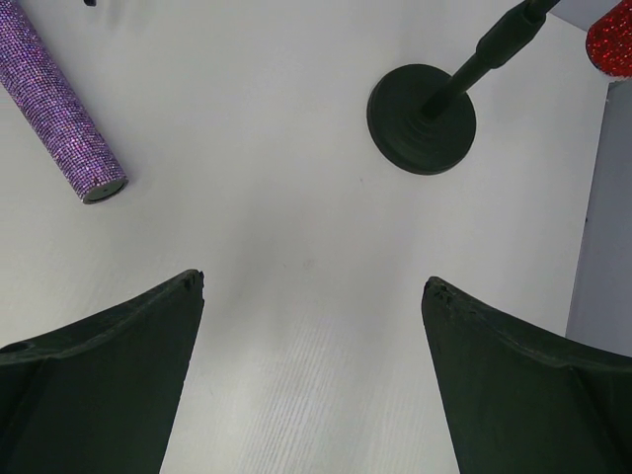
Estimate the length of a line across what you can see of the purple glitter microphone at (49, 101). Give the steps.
Actual size ~ 3.7 cm
Edges: (26, 117), (71, 88)
Size in pixels = sqrt((71 - 26)**2 + (117 - 88)**2) = 54 px
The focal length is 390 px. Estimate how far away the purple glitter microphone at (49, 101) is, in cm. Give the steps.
Distance from the camera = focal length * actual size / size in pixels = 390 * 3.7 / 54 = 26.7 cm
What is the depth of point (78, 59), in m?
0.315
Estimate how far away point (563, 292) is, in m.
0.380
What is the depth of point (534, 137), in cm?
40.5
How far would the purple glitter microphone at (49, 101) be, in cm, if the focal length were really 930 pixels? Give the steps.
Distance from the camera = focal length * actual size / size in pixels = 930 * 3.7 / 54 = 63.7 cm
